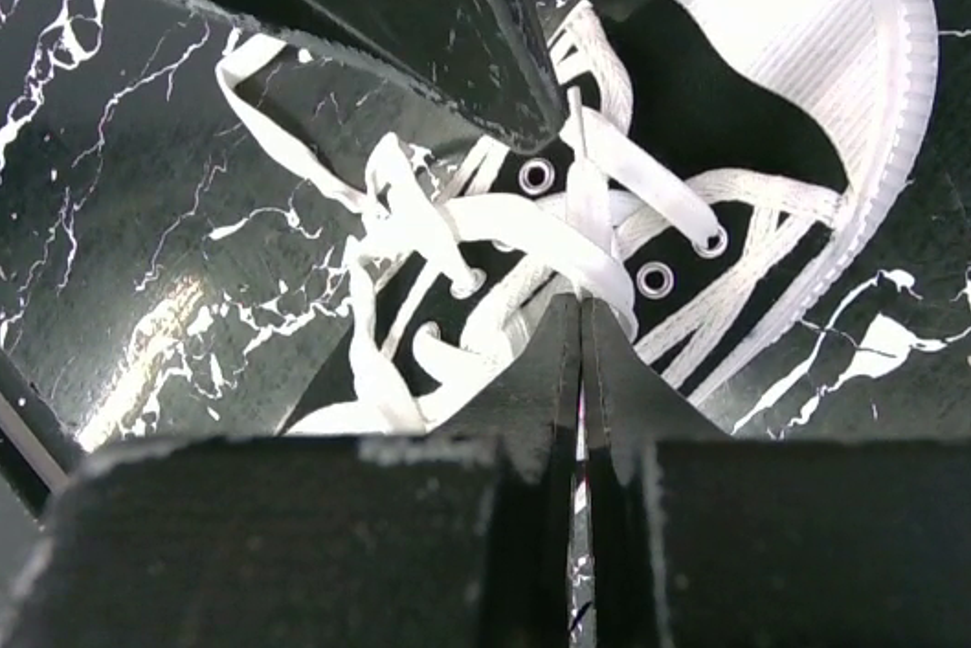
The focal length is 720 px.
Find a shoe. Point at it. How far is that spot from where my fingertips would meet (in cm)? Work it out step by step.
Where the fingertips would meet: pixel (580, 314), depth ≈ 14.9 cm
Shoe: pixel (755, 140), depth ≈ 16.8 cm
Ahead = object depth − fingertip depth = 16.8 − 14.9 = 1.9 cm
Right of the fingertips ≈ 4.1 cm
Down from the fingertips ≈ -3.8 cm
Total distance = √(ahead² + right² + down²) = √(1.9² + 4.1² + (-3.8)²) = 5.9 cm
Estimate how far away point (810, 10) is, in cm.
16.4
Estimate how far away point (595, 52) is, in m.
0.170
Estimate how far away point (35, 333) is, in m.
0.302
